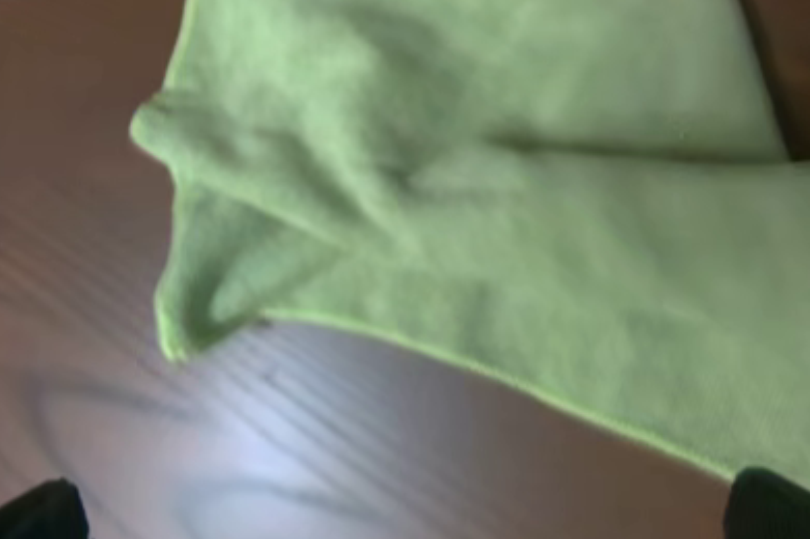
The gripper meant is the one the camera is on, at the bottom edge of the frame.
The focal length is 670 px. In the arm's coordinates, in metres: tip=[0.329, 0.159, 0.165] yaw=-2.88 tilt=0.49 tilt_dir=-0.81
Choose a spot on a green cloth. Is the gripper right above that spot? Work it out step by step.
Green cloth: pixel (454, 125)
Where the gripper would land: (502, 369)
Gap right in the picture ≈ -0.020 m
Gap up in the picture ≈ 0.096 m
Picture right, in the arm's axes = (cos(yaw), sin(yaw)) = (cos(-2.88), sin(-2.88)) = (-0.966, -0.259)
Picture up, in the arm's axes = (-sin(yaw), cos(yaw)) = (0.259, -0.966)
Move = gap right * picture right + gap up * picture up = -0.020 * (-0.966, -0.259) + 0.096 * (0.259, -0.966) = (0.044, -0.088) m
Target = tip + move = (0.329, 0.159) + (0.044, -0.088) = (0.373, 0.071) m
Length of the move = sqrt(0.044^2 + (-0.088)^2) = 0.098 m
Lined up (within 0.02 m)? 0.098 >= 0.02, so no
